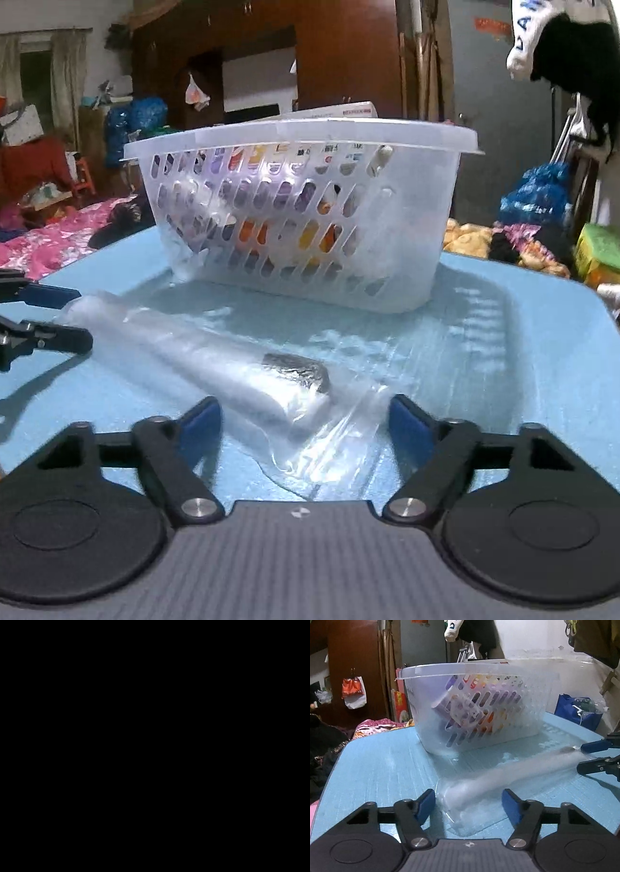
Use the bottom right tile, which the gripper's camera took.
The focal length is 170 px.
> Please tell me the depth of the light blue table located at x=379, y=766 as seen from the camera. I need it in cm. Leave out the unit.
22
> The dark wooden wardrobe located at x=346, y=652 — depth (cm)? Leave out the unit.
155
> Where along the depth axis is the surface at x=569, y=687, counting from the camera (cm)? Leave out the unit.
76
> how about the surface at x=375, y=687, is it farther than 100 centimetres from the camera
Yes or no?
Yes
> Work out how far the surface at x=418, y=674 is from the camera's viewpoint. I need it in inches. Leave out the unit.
7
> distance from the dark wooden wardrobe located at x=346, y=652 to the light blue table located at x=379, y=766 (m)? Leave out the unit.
2.39
